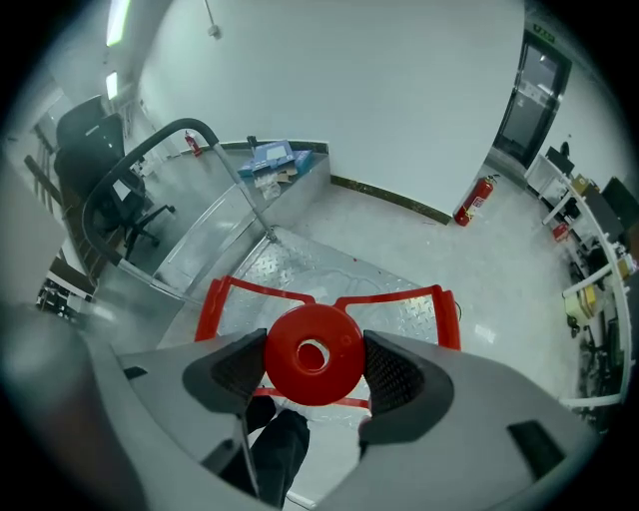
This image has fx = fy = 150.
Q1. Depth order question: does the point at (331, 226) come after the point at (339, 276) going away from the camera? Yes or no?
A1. yes

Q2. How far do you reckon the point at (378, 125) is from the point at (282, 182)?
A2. 704 millimetres

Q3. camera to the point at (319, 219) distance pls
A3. 1089 millimetres

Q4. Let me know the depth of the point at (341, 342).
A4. 80 millimetres

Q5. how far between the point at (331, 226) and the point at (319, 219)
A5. 118 millimetres

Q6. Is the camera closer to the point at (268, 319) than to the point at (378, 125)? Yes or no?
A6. yes

